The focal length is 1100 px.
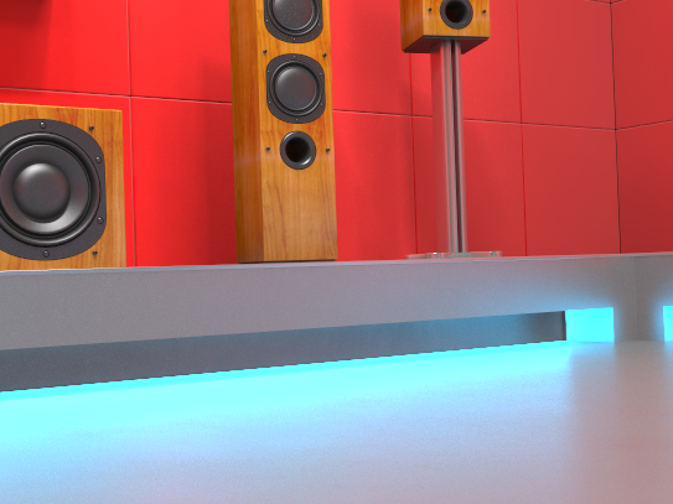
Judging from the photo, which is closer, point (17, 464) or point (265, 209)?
point (17, 464)

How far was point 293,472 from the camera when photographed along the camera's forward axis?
1267 mm

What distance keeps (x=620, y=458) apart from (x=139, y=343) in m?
1.50

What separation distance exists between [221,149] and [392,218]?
0.66m

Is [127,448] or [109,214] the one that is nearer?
[127,448]

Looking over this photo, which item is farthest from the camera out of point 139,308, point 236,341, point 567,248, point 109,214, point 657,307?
point 567,248

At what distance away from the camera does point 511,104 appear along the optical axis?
3.96m

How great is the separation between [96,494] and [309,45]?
1.88 m

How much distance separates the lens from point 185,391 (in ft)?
7.27

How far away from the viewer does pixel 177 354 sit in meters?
2.59

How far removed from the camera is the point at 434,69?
128 inches

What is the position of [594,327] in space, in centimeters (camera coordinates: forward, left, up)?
(316, -75, -22)

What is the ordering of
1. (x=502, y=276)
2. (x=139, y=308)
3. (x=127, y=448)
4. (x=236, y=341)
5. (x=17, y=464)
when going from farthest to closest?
(x=502, y=276)
(x=236, y=341)
(x=139, y=308)
(x=127, y=448)
(x=17, y=464)

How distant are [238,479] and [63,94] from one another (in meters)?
2.06

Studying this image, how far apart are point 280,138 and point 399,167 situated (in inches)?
36.0

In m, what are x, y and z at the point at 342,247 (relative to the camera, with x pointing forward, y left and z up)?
(3.55, -0.02, 0.02)

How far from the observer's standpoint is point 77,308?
2.26m

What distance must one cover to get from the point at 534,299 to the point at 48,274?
131 cm

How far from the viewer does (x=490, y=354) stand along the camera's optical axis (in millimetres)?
2833

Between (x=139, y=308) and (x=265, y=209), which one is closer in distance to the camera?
(x=139, y=308)

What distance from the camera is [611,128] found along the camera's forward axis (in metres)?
4.24

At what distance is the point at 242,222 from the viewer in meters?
2.97

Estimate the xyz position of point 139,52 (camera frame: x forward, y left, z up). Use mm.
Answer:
(3195, 563, 573)
